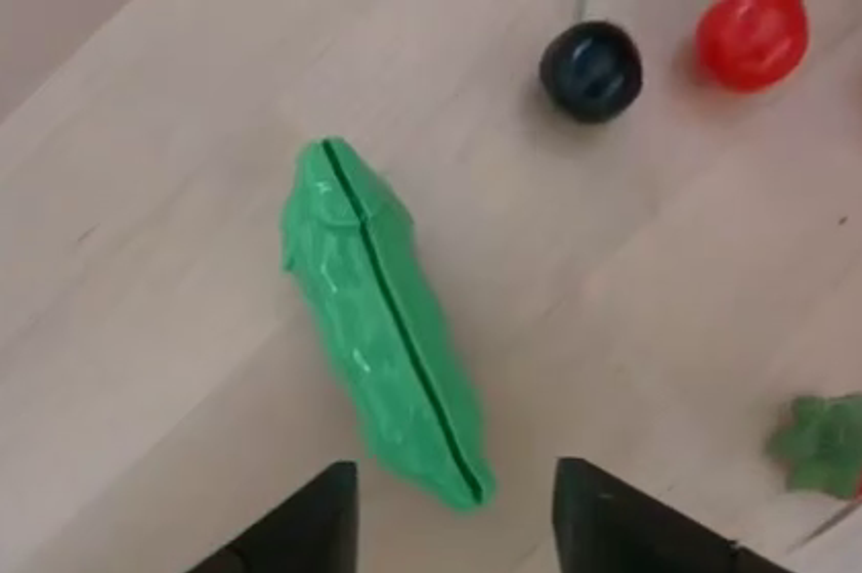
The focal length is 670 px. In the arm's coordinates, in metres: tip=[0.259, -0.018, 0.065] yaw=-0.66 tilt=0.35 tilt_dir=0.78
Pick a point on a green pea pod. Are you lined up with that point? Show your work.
Green pea pod: pixel (383, 326)
Going straight down, the gripper lands at: (414, 457)
Offset right in the image: about -0.007 m
Offset up in the image: about 0.030 m
Image right, in the arm's axes = (cos(yaw), sin(yaw)) = (cos(-0.66), sin(-0.66)) = (0.790, -0.613)
Image up, in the arm's axes = (-sin(yaw), cos(yaw)) = (0.613, 0.790)
Move = offset right * image right + offset up * image up = -0.007 * (0.790, -0.613) + 0.030 * (0.613, 0.790) = (0.013, 0.028) m
New position = tip + move = (0.259, -0.018) + (0.013, 0.028) = (0.272, 0.010) m
Length of the move = sqrt(0.013^2 + 0.028^2) = 0.031 m
Lined up (within 0.02 m)? 0.031 >= 0.02, so no
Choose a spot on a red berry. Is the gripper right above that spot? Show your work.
Red berry: pixel (750, 37)
Going straight down, the gripper lands at: (414, 457)
Offset right in the image: about 0.083 m
Offset up in the image: about 0.101 m
Image right, in the arm's axes = (cos(yaw), sin(yaw)) = (cos(-0.66), sin(-0.66)) = (0.790, -0.613)
Image up, in the arm's axes = (-sin(yaw), cos(yaw)) = (0.613, 0.790)
Move = offset right * image right + offset up * image up = 0.083 * (0.790, -0.613) + 0.101 * (0.613, 0.790) = (0.127, 0.029) m
New position = tip + move = (0.259, -0.018) + (0.127, 0.029) = (0.386, 0.011) m
Length of the move = sqrt(0.127^2 + 0.029^2) = 0.130 m
Lined up (within 0.02 m)? 0.130 >= 0.02, so no
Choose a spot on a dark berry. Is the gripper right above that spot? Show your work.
Dark berry: pixel (590, 66)
Going straight down, the gripper lands at: (414, 457)
Offset right in the image: about 0.044 m
Offset up in the image: about 0.094 m
Image right, in the arm's axes = (cos(yaw), sin(yaw)) = (cos(-0.66), sin(-0.66)) = (0.790, -0.613)
Image up, in the arm's axes = (-sin(yaw), cos(yaw)) = (0.613, 0.790)
Move = offset right * image right + offset up * image up = 0.044 * (0.790, -0.613) + 0.094 * (0.613, 0.790) = (0.092, 0.047) m
New position = tip + move = (0.259, -0.018) + (0.092, 0.047) = (0.351, 0.029) m
Length of the move = sqrt(0.092^2 + 0.047^2) = 0.103 m
Lined up (within 0.02 m)? 0.103 >= 0.02, so no
